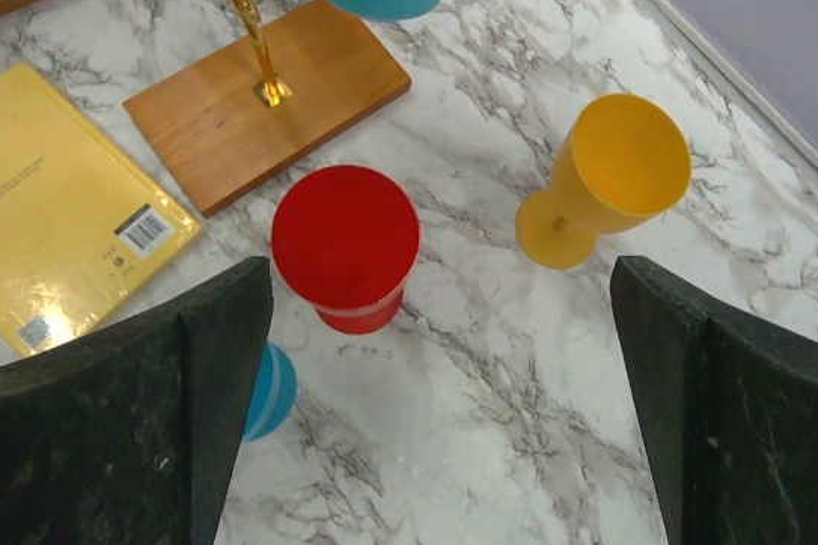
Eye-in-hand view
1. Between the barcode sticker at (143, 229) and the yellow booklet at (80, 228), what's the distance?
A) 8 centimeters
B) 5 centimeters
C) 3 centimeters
B
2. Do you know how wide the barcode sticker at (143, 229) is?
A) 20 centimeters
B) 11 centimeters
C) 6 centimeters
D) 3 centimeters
D
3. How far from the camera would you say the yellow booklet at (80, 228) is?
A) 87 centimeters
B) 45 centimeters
B
